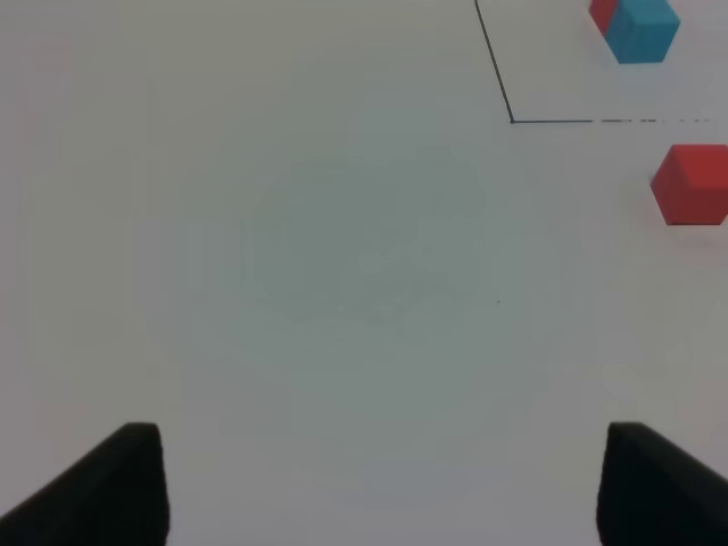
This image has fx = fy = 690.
Query: Estimate depth: the point at (x=463, y=471). I need it in millimetres.
Result: 365 millimetres.
Query: Estimate depth: the point at (x=621, y=26). I need it in millimetres.
Result: 637 millimetres.
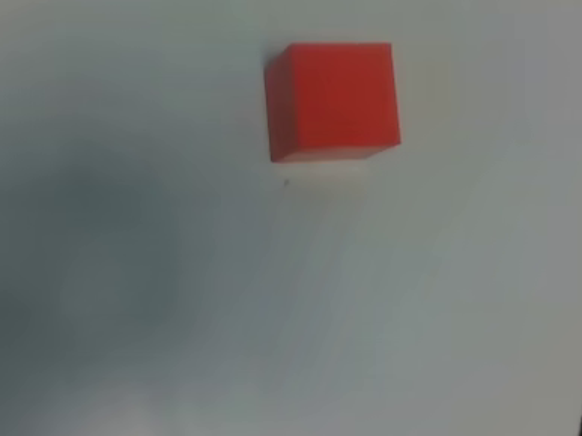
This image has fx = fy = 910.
Query: Estimate depth: the point at (x=133, y=373). I need it in millimetres.
Result: 339 millimetres.
Query: Estimate depth: the point at (x=248, y=185). I need it in millimetres.
Result: 366 millimetres.
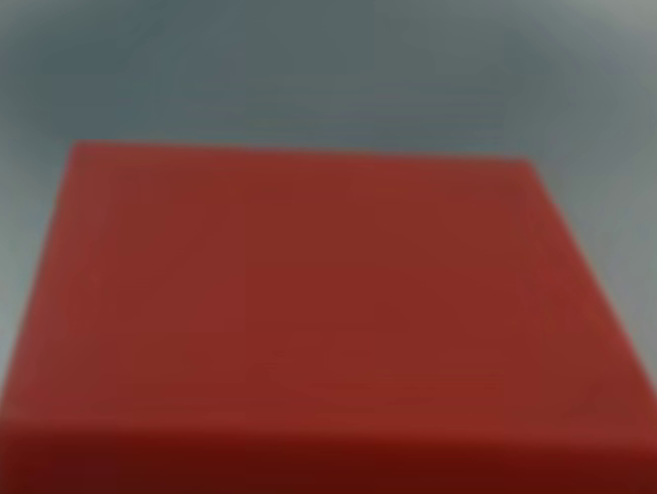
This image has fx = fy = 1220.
Query: Estimate depth: the point at (x=289, y=101). I need it in millimetres.
Result: 173 millimetres.
Query: Estimate depth: the point at (x=113, y=71). I need it in millimetres.
Result: 173 millimetres.
